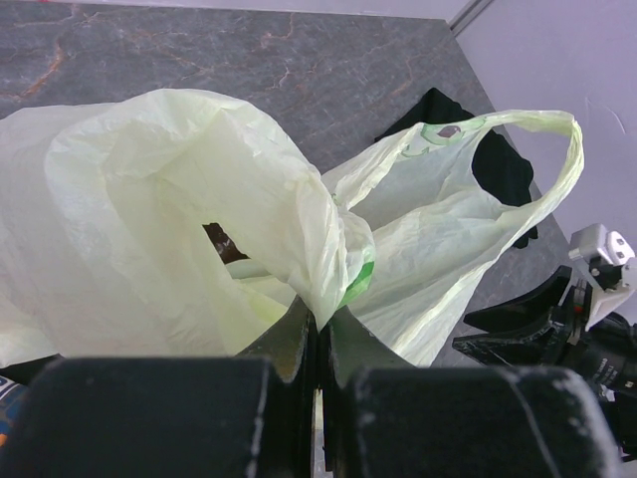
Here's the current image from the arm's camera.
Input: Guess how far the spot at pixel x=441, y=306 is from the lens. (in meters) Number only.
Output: 0.250
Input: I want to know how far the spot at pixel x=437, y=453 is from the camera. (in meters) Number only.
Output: 0.029
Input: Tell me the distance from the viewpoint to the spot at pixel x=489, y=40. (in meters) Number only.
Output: 0.840
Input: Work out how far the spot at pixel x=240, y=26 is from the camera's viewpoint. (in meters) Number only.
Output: 0.548
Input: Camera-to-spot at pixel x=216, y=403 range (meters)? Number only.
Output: 0.031
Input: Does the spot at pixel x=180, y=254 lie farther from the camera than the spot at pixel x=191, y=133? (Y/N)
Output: Y
